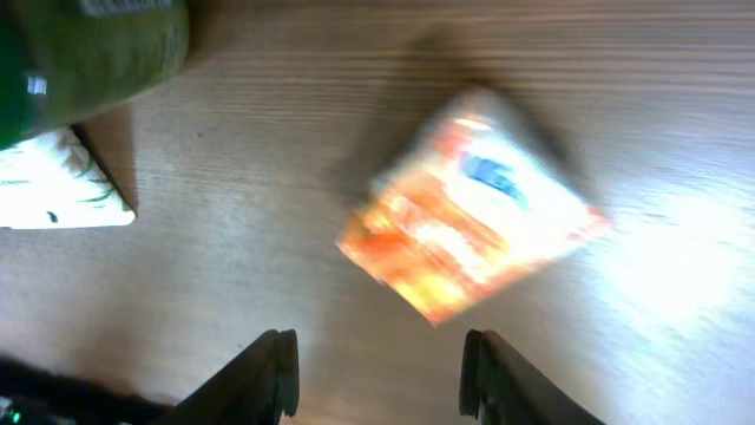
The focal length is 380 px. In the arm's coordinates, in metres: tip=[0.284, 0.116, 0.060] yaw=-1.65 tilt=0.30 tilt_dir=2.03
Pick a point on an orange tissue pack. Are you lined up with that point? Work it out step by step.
Orange tissue pack: at (473, 216)
Where the gripper would land: (407, 249)
Error right in the picture ≈ 0.020 m
Error up in the picture ≈ 0.017 m
Picture right, in the arm's axes = (cos(yaw), sin(yaw)) = (cos(-1.65), sin(-1.65)) = (-0.079, -0.997)
Picture up, in the arm's axes = (-sin(yaw), cos(yaw)) = (0.997, -0.079)
Move = error right × picture right + error up × picture up = 0.020 × (-0.079, -0.997) + 0.017 × (0.997, -0.079) = (0.015, -0.021) m
Goal = tip + move = (0.284, 0.116) + (0.015, -0.021) = (0.299, 0.095) m
Distance to move = √(0.015² + (-0.021)²) = 0.026 m
Lined up (within 0.02 m)? 0.026 ≥ 0.02, so no
